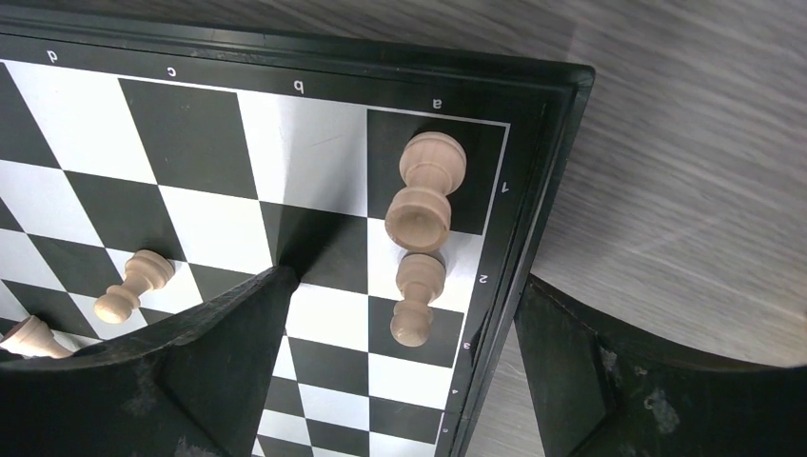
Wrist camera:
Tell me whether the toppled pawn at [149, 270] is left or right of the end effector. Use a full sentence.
Measured against the claw, the toppled pawn at [149, 270] lies left.
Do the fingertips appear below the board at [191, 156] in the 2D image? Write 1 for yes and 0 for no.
1.
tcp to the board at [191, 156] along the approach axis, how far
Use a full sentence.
The remaining forward travel before the fingers are even with the board at [191, 156] is 0.6 inches.
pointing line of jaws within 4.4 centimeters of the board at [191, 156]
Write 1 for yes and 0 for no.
0
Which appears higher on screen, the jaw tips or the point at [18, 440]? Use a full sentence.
The jaw tips are higher in the 2D image.
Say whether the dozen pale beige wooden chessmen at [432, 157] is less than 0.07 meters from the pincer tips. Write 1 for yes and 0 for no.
1
